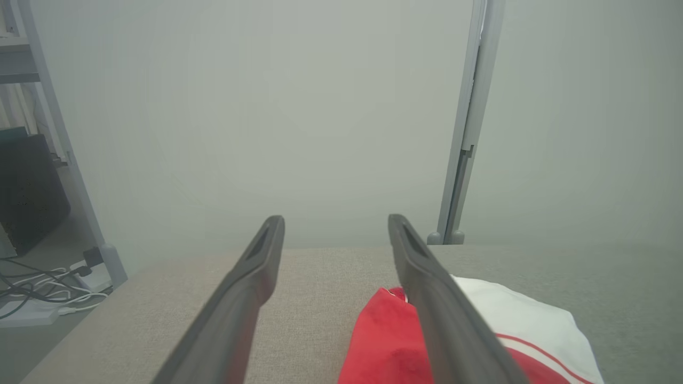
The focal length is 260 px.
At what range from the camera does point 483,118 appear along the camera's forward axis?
2.227 ft

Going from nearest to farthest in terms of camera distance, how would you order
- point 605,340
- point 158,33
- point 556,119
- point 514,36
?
point 605,340, point 158,33, point 514,36, point 556,119

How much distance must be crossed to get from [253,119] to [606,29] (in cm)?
90.5

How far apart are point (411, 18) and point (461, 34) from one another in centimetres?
12.8

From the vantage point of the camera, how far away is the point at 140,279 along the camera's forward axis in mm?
406

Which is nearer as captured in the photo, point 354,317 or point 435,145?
point 354,317

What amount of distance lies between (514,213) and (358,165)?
1.682 ft

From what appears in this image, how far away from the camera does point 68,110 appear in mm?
566

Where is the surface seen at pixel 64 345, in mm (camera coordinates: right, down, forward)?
(-329, 168, 289)

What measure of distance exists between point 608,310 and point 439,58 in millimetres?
580

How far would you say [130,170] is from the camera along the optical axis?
0.637 m

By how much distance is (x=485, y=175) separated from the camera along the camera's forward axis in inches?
29.15

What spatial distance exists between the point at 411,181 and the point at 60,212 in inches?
70.73

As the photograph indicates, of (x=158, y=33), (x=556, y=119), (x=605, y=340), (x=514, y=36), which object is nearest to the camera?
(x=605, y=340)

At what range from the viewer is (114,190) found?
0.650 m

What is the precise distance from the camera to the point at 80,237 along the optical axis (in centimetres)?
122.3

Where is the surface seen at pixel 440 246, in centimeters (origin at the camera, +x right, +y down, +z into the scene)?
(18.9, 8.1, 50.0)

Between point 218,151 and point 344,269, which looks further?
point 218,151

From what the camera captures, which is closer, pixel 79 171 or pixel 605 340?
pixel 605 340

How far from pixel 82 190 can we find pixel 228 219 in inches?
14.44

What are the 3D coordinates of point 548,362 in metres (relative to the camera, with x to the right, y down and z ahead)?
(0.161, 0.124, 0.196)

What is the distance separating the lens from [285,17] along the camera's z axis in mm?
554

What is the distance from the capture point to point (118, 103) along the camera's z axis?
577 mm
